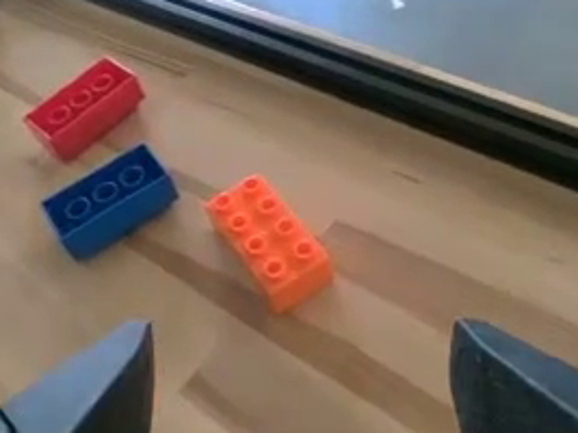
Would 'it's to the left of the blue block at pixel (122, 195)' be a correct hint for locating the orange block at pixel (284, 256) in this photo?
(A) yes
(B) no
=> (B)
Drawing a vertical line through the blue block at pixel (122, 195), how many of the orange block at pixel (284, 256) and the blue block at pixel (122, 195) lie strictly to its right in the picture: one or none?
(A) none
(B) one
=> (B)
